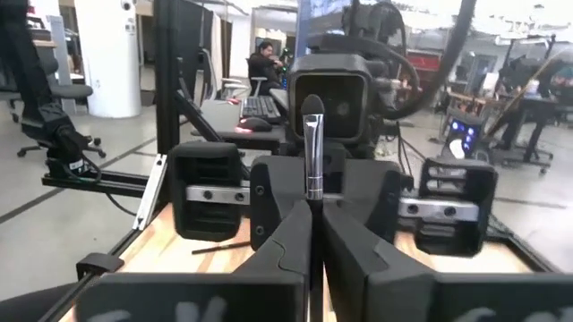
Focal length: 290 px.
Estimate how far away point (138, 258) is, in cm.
45.4
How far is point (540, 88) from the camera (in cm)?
374.4
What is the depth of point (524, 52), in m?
3.835
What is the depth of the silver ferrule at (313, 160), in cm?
10.6
